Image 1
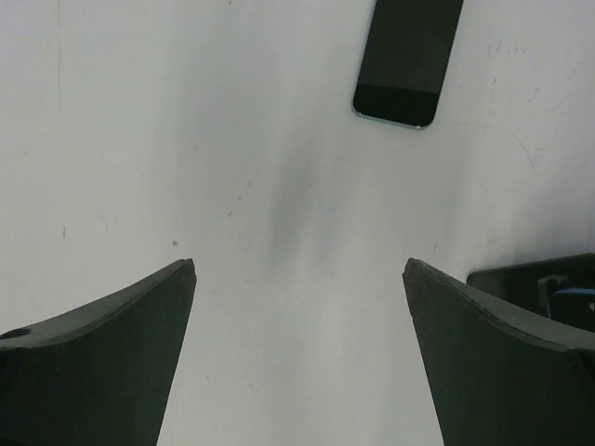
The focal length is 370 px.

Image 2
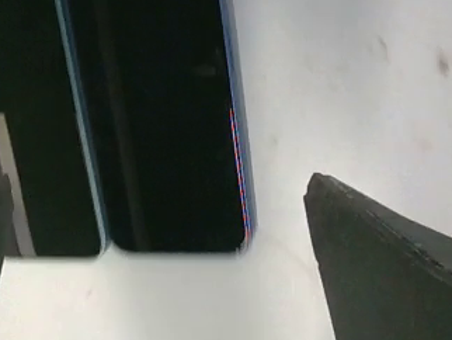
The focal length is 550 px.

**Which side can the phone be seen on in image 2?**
Left.

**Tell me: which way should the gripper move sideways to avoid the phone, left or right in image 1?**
Left.

